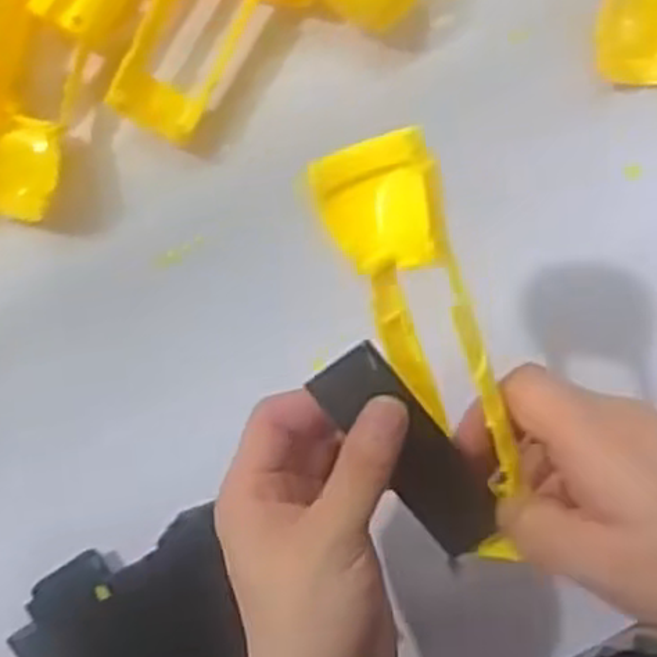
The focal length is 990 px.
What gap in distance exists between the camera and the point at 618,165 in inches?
19.42

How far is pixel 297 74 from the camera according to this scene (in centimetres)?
51.5

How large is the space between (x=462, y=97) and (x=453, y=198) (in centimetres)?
5.0

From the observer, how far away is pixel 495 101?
0.510 metres

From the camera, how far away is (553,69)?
505mm

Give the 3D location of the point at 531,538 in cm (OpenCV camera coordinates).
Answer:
(6.9, 7.2, 32.8)

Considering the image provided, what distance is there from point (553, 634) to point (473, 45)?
298 mm

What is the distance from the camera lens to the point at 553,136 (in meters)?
0.503

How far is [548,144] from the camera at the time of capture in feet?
1.651

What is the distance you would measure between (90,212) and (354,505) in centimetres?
24.3

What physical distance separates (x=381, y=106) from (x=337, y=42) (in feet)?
0.123

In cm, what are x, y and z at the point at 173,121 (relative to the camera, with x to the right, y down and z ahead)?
(-7.2, -9.7, 49.4)

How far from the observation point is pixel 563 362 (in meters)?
0.484

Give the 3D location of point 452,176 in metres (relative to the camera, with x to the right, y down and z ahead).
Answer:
(0.064, -0.076, 0.512)

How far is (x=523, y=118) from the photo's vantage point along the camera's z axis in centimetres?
50.7

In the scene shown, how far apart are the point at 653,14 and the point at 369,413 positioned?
25.5 centimetres

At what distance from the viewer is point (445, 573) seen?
0.474 metres

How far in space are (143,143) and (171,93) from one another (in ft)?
0.115
